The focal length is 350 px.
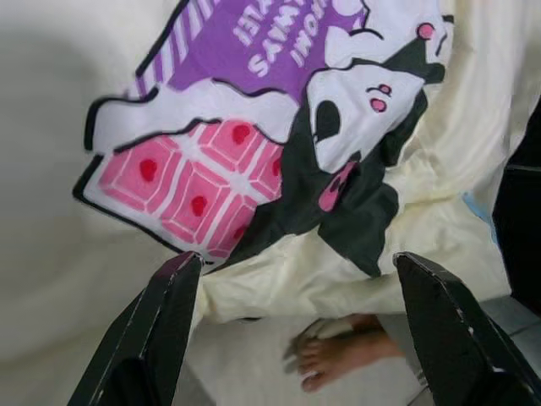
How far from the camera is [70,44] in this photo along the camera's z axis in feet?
0.413

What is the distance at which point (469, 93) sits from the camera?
0.277m

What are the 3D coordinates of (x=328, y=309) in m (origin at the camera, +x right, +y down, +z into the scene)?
(0.047, 0.087, 0.282)

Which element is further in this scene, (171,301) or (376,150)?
(376,150)

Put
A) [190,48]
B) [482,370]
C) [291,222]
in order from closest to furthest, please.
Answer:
[482,370], [190,48], [291,222]

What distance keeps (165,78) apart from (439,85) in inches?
7.93

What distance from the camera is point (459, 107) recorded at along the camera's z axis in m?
0.275

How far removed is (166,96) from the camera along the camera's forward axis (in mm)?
142

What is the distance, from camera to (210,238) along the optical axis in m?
0.174

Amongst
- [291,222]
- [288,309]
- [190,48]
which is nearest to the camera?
[190,48]

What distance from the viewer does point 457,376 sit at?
7.7 centimetres

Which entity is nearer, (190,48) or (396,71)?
(190,48)

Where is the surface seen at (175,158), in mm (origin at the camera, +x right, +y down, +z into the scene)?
(-42, -19, 149)

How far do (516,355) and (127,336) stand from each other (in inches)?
3.14

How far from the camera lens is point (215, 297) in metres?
0.237

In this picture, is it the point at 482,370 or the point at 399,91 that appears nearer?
the point at 482,370

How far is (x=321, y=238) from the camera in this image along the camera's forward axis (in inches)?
10.00

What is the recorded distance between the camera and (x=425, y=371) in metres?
0.092

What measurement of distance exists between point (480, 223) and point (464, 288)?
0.281m

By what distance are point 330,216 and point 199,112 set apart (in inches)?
5.20

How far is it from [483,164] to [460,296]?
0.885 ft

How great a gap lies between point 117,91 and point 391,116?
0.159 m

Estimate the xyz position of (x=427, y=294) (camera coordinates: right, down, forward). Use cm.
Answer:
(4.2, 2.5, 9.2)
